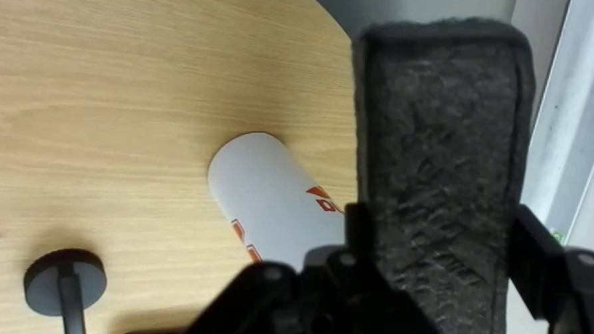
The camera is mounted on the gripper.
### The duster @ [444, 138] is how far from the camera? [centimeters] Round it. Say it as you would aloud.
Thirteen centimetres.

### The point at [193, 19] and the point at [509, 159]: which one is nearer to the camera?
The point at [509, 159].

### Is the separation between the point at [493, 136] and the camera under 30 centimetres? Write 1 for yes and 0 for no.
1

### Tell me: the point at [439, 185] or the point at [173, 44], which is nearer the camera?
The point at [439, 185].

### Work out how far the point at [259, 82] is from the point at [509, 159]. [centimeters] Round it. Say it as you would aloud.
Thirty-seven centimetres.

